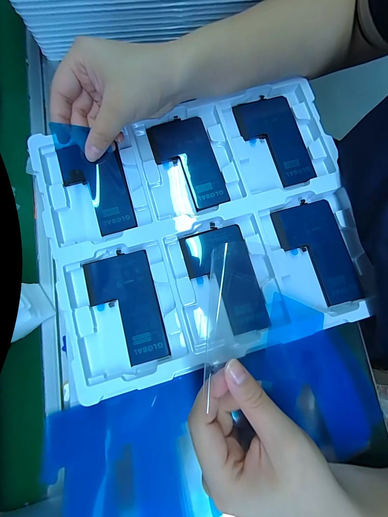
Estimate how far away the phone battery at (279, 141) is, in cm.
25.6
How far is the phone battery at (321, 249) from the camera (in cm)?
23.6
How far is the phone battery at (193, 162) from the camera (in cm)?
25.3
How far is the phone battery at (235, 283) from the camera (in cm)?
23.1
